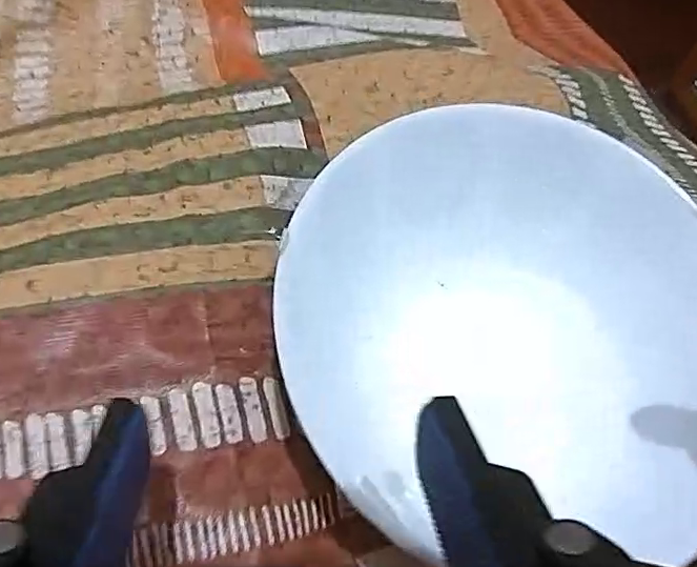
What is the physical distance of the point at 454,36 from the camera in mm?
326

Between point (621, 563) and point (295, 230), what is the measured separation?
0.110m

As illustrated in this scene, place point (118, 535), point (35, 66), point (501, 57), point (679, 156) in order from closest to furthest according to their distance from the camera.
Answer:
point (118, 535)
point (35, 66)
point (679, 156)
point (501, 57)

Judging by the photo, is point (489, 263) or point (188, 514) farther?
point (489, 263)

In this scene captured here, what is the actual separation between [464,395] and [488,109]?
0.089 metres

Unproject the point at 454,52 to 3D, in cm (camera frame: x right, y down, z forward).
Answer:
(5.1, -10.7, 28.5)

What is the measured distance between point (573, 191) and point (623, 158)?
2.1cm

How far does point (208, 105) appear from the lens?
234mm

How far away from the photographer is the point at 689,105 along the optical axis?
1231 millimetres

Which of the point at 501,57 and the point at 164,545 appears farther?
the point at 501,57

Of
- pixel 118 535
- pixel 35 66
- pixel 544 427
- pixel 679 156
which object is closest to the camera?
pixel 118 535

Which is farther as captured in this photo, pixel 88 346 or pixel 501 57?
pixel 501 57

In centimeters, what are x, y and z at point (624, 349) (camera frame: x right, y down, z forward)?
(9.2, 2.3, 20.1)

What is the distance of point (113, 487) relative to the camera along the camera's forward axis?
93 mm

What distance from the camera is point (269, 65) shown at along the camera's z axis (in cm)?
27.3

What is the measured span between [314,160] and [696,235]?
131 millimetres

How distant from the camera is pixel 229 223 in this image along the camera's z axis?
0.643 feet

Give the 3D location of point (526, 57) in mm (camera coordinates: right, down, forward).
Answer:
(98, -121, 327)

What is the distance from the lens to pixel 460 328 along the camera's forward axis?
0.675 feet

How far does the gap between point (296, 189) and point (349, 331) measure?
0.059 meters

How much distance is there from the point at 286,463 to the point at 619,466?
0.328 feet

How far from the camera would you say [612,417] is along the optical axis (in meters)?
0.193

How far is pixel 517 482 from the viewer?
0.093 m
